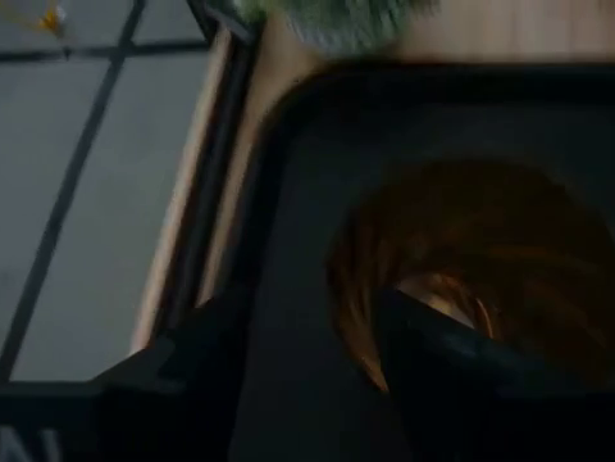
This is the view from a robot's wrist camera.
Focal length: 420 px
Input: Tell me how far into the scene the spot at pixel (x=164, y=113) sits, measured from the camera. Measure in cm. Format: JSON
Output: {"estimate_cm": 155.2}
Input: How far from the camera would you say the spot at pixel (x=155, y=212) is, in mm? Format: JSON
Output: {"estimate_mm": 1406}
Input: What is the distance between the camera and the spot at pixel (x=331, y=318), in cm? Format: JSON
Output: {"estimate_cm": 23.8}
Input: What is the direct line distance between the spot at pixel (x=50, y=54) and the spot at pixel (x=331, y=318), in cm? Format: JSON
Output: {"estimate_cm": 215.8}
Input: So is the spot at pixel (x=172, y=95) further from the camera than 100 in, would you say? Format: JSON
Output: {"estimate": false}
